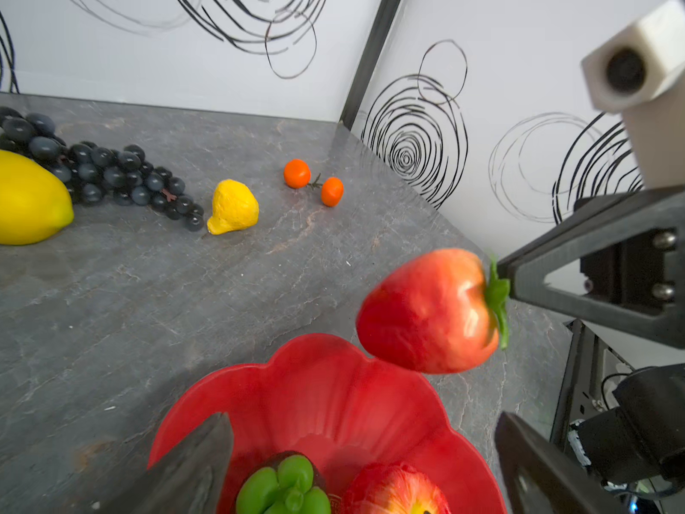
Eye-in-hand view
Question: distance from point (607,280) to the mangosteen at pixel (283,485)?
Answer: Approximately 20.5 cm

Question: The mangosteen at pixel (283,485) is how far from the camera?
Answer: Approximately 16.5 cm

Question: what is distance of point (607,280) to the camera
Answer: Approximately 13.8 cm

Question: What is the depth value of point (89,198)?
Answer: Approximately 29.9 cm

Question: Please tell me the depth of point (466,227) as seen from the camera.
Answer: Approximately 67.2 cm

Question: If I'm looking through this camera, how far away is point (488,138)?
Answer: Approximately 59.8 cm

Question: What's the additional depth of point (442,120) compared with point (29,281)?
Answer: Approximately 40.9 cm

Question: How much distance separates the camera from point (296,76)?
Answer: Approximately 65.8 cm

